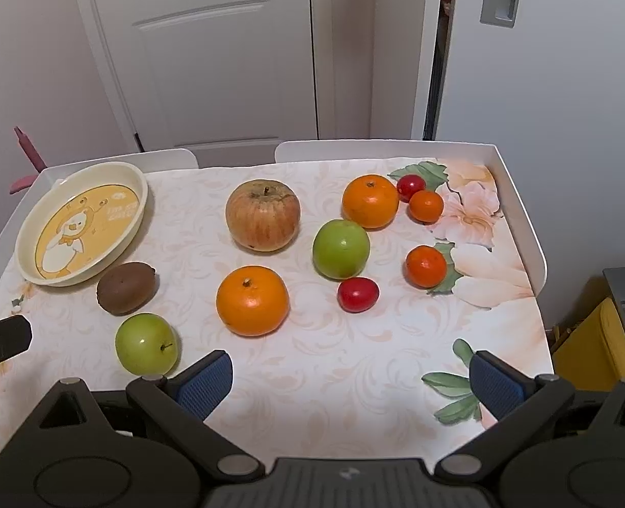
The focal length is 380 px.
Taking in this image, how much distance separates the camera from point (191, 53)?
3.880ft

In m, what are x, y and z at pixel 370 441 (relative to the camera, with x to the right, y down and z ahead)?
(0.042, 0.144, 0.264)

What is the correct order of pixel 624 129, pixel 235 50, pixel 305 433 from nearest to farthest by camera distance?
1. pixel 305 433
2. pixel 624 129
3. pixel 235 50

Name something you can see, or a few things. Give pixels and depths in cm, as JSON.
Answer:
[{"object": "russet apple", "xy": [262, 213], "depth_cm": 34.5}]

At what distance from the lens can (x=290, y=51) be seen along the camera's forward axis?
1.18 metres

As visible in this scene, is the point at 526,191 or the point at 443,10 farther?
the point at 526,191

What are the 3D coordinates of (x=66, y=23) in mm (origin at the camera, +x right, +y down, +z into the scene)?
(-880, -797, 934)

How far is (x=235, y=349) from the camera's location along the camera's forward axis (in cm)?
32.4

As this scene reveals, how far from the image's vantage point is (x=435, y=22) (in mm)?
381

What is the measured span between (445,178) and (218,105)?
1162 mm

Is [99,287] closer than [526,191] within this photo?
Yes

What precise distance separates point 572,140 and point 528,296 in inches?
13.46

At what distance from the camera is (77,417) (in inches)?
3.02

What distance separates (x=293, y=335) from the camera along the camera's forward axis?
12.95 inches

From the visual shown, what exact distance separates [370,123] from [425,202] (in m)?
1.10

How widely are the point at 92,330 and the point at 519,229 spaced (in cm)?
46.3

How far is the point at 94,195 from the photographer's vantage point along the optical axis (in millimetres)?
472

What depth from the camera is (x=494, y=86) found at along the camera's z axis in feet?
1.44
